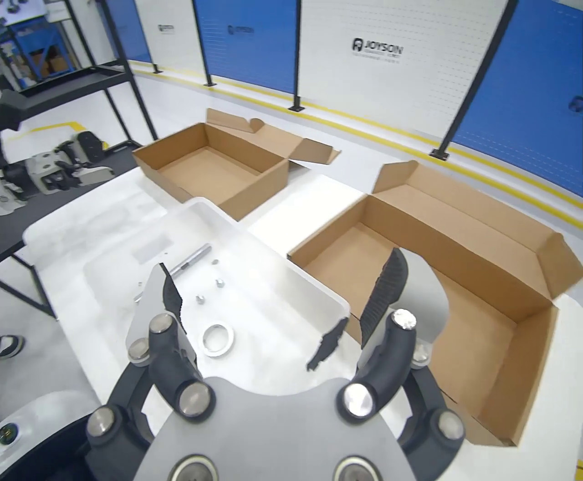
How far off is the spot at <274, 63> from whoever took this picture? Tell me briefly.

1.85 m, roughly.

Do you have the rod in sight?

yes

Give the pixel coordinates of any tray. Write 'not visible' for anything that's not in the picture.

<268, 314>

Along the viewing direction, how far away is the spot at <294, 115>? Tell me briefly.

Roughly 1.93 m from the viewpoint.

